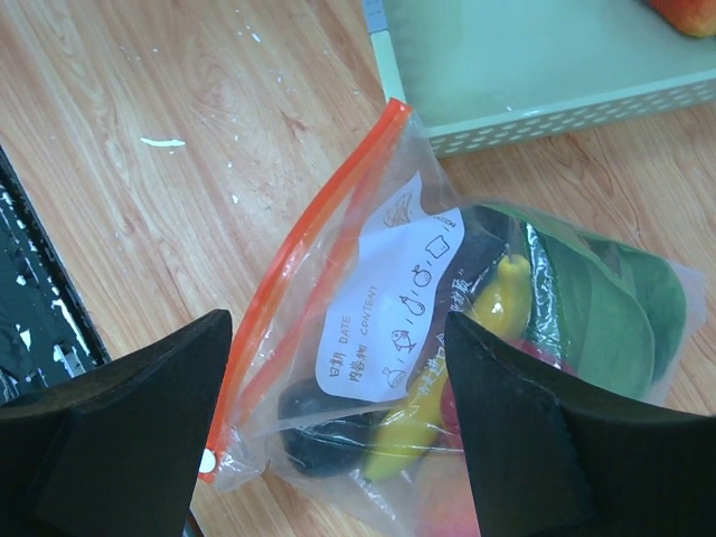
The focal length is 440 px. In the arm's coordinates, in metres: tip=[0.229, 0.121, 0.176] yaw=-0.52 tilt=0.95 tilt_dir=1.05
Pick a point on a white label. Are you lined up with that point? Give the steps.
White label: pixel (378, 318)
Spot straight below the gripper: (341, 317)
Error right in the image ≈ 0.018 m
Error up in the image ≈ -0.001 m
Image right, in the arm's axes = (cos(yaw), sin(yaw)) = (cos(-0.52), sin(-0.52)) = (0.868, -0.497)
Image up, in the arm's axes = (-sin(yaw), cos(yaw)) = (0.497, 0.868)
Move = error right × image right + error up × image up = 0.018 × (0.868, -0.497) + (-0.001) × (0.497, 0.868) = (0.015, -0.010) m
New position = tip + move = (0.229, 0.121) + (0.015, -0.010) = (0.244, 0.111) m
Length of the move = √(0.015² + (-0.010)²) = 0.018 m
Lined up (within 0.02 m)? 0.018 < 0.02, so yes
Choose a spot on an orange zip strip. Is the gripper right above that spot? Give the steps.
Orange zip strip: pixel (374, 153)
Spot straight below the gripper: (341, 317)
Error right in the image ≈ 0.015 m
Error up in the image ≈ 0.078 m
Image right, in the arm's axes = (cos(yaw), sin(yaw)) = (cos(-0.52), sin(-0.52)) = (0.868, -0.497)
Image up, in the arm's axes = (-sin(yaw), cos(yaw)) = (0.497, 0.868)
Move = error right × image right + error up × image up = 0.015 × (0.868, -0.497) + 0.078 × (0.497, 0.868) = (0.052, 0.060) m
New position = tip + move = (0.229, 0.121) + (0.052, 0.060) = (0.281, 0.181) m
Length of the move = √(0.052² + 0.060²) = 0.079 m
Lined up (within 0.02 m)? 0.079 ≥ 0.02, so no
